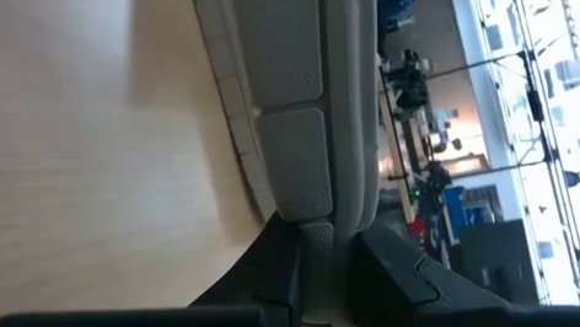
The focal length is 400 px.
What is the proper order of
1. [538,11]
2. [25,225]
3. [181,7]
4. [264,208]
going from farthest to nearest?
1. [538,11]
2. [264,208]
3. [181,7]
4. [25,225]

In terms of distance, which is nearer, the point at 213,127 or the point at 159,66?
the point at 159,66

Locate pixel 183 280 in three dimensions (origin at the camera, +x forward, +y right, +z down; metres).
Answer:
(0.196, -0.052, 0.057)

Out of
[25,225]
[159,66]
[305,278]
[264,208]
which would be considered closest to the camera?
[305,278]

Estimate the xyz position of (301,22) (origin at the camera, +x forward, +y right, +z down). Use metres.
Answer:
(0.080, 0.002, -0.028)

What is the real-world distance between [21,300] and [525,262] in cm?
308.5

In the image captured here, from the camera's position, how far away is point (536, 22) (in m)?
3.790

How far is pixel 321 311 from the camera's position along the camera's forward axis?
0.096 meters

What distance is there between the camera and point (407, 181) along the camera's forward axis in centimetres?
280.8

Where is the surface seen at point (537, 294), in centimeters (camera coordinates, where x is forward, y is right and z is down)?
(262.5, 162.9, 86.0)

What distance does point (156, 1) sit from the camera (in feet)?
0.723

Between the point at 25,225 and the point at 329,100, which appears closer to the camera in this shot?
the point at 329,100

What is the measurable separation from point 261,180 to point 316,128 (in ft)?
0.617

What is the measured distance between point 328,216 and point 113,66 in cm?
13.7

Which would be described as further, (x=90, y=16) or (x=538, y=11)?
(x=538, y=11)

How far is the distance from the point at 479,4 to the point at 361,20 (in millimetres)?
4703

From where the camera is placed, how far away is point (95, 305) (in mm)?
148

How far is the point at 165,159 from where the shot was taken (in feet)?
0.662

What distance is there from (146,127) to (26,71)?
0.060 m

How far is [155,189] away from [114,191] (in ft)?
0.083

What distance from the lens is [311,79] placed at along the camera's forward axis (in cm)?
8.3

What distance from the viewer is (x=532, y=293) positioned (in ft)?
8.638

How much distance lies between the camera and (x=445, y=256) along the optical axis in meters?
2.858
